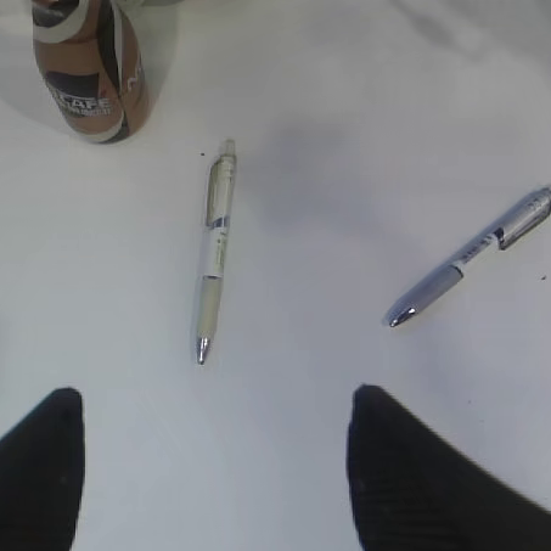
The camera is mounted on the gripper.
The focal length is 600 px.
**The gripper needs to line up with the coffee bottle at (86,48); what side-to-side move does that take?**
Left: 63mm

